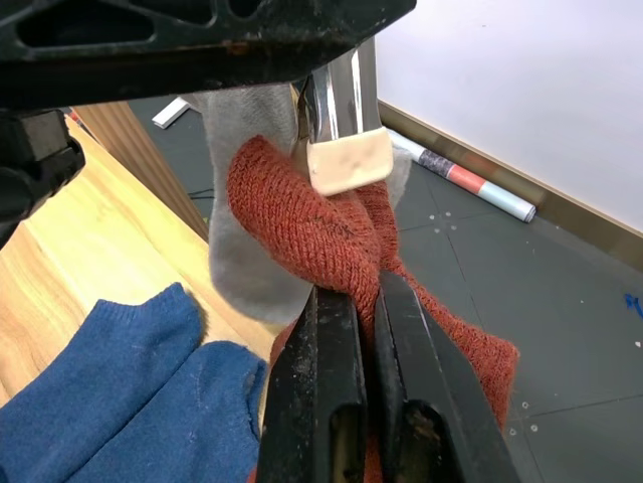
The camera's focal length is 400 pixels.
| camera distance difference the spot at pixel 86,243 vs the rust-red sock at pixel 302,202 (m) | 0.254 |
| distant one of the spot at pixel 57,274, the spot at pixel 186,326 | spot at pixel 57,274 |
| camera depth of the spot at pixel 447,185 (m) | 1.144 |
| more distant of the spot at pixel 453,375 / the spot at pixel 566,236 | spot at pixel 566,236 |
| range to the spot at pixel 99,374 (m) | 0.269 |
| spatial distance the spot at pixel 566,236 to the rust-red sock at pixel 302,202 (m) | 1.152 |
